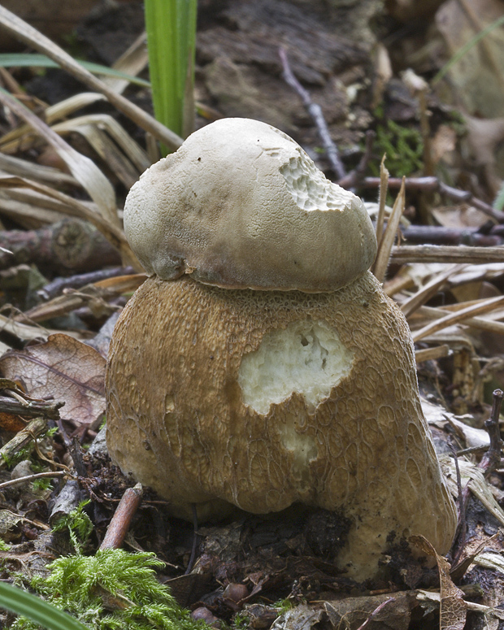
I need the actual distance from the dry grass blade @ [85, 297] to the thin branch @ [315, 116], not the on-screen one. 0.136 meters.
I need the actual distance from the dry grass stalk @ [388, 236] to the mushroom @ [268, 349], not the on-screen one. 0.079 meters.
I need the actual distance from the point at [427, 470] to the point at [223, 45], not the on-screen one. 0.235 meters.
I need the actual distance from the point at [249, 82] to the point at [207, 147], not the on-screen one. 0.187 meters.
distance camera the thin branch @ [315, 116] 0.360 meters.
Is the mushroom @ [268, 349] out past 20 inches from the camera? No.
